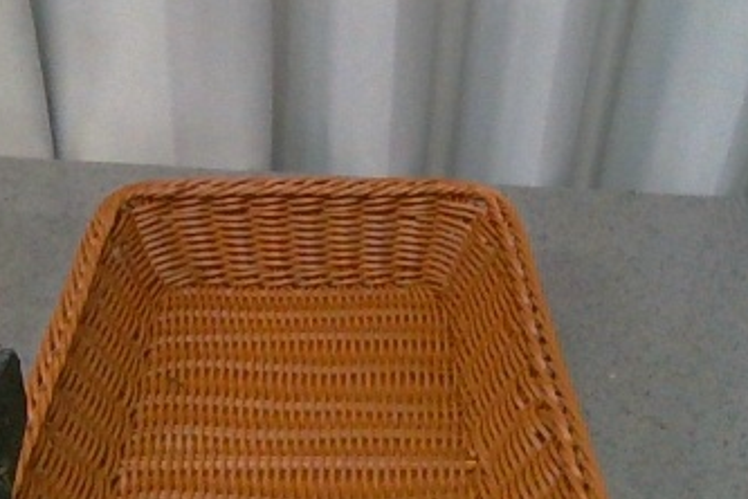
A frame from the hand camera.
Question: For alignment with the brown basket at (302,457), how should the TCP move sideways and vertically in the tool frame, in cm? Just the number. Use signs: + is right and up.
Answer: -0.9, -26.5

Question: Tell me the distance between the camera and the brown basket. (Unit: cm) Just the number.
Answer: 43.2

